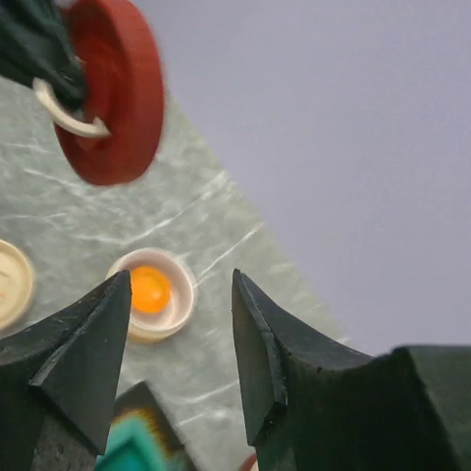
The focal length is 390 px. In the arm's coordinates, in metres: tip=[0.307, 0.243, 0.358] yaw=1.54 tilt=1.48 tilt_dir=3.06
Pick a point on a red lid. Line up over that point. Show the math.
Red lid: pixel (110, 31)
Going straight down, the gripper lands at: (52, 416)
Gap right in the image ≈ -0.045 m, after correcting for the viewing angle (in raw pixels, the point is right of the landing spot)
Gap up in the image ≈ 0.145 m
Image right, in the arm's axes = (cos(yaw), sin(yaw)) = (cos(1.54), sin(1.54)) = (0.031, 1.000)
Image up, in the arm's axes = (-sin(yaw), cos(yaw)) = (-1.000, 0.031)
Move = gap right · image right + gap up · image up = -0.045 · (0.031, 1.000) + 0.145 · (-1.000, 0.031) = (-0.146, -0.041) m
Target = tip + move = (0.307, 0.243) + (-0.146, -0.041) = (0.161, 0.202) m
Length of the move = √((-0.146)² + (-0.041)²) = 0.152 m
Lined up before the move (within 0.02 m)? 0.152 ≥ 0.02, so no
